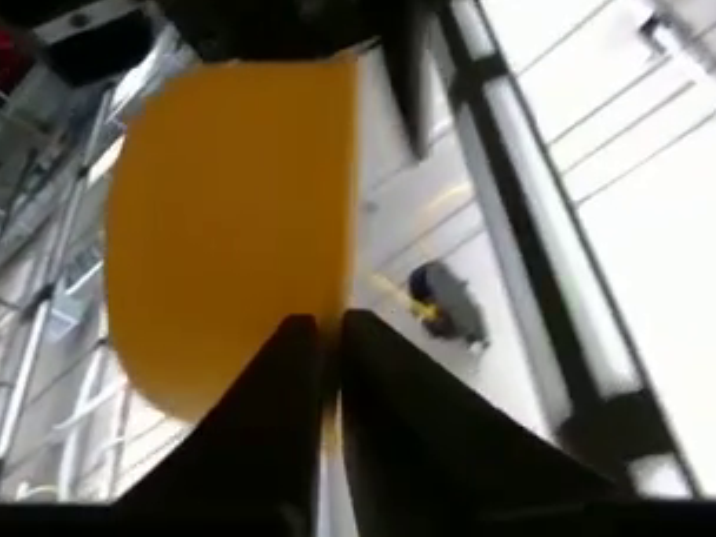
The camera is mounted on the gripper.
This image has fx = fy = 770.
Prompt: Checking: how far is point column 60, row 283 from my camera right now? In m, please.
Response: Measured from the camera, point column 60, row 283 is 4.942 m away.

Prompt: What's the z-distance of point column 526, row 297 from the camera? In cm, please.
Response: In camera coordinates, point column 526, row 297 has a depth of 179.0 cm.

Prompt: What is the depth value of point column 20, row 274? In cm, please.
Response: The camera sees point column 20, row 274 at a depth of 525.4 cm.

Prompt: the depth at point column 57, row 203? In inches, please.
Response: Looking through the camera, point column 57, row 203 is about 205.7 in away.

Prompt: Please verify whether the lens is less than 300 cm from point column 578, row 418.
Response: yes

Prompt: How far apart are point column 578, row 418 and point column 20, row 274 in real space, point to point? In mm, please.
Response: The estimated distance from point column 20, row 274 to point column 578, row 418 is 4673 mm.

